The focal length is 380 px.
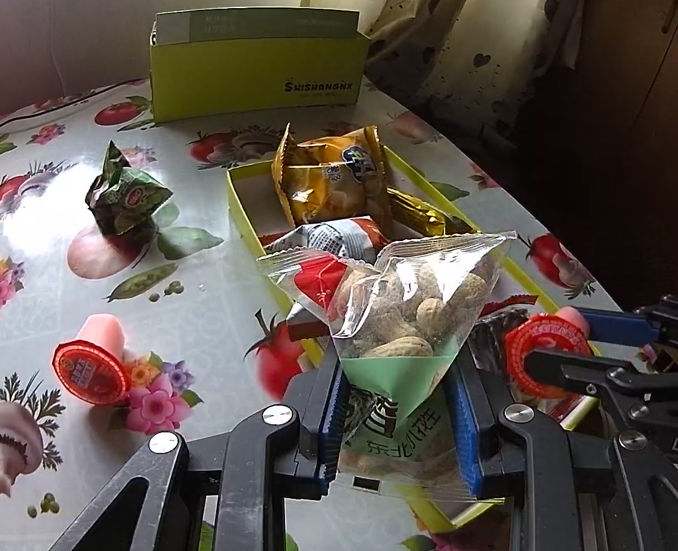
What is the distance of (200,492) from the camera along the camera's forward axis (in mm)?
73

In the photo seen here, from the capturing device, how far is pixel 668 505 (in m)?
0.04

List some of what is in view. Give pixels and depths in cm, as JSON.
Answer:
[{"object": "green box", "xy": [255, 80], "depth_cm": 40.5}]

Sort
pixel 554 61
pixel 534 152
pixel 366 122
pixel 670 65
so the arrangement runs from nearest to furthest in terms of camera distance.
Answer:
pixel 366 122 < pixel 670 65 < pixel 554 61 < pixel 534 152

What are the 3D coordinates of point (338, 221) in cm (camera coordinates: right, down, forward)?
(-0.1, -3.1, 22.0)

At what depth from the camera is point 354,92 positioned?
0.47 m

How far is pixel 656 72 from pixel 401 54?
0.62 metres

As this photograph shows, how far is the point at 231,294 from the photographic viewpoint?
250 millimetres

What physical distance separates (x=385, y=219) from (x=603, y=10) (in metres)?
0.92

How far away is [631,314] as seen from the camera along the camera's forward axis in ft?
0.53

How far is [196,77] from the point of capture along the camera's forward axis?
37.2 cm

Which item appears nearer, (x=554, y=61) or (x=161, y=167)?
(x=161, y=167)

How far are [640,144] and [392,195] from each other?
80.0 centimetres

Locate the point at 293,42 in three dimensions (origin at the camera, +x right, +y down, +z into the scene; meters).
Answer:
(-0.062, -0.269, 0.386)

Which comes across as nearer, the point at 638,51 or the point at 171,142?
the point at 171,142

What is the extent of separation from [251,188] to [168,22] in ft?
0.74

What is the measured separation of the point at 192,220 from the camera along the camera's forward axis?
0.957 feet

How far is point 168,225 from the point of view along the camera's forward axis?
0.935 feet
